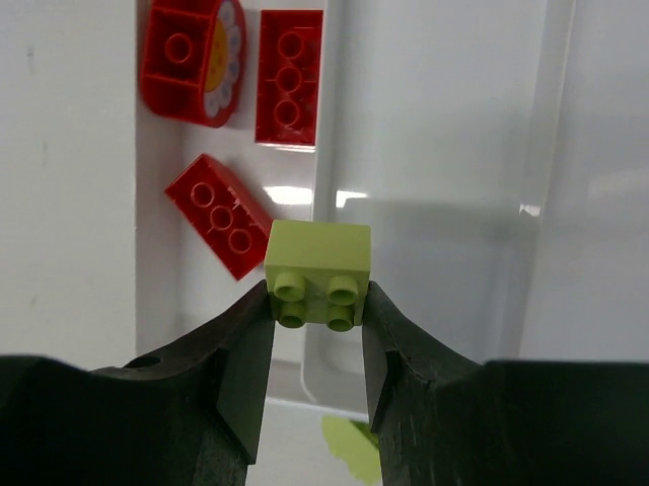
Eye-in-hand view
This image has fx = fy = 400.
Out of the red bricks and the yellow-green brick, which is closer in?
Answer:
I'd say the yellow-green brick.
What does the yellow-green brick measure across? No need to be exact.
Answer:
It measures about 3 cm.
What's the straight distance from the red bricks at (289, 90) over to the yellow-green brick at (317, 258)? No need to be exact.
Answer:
Around 11 cm.
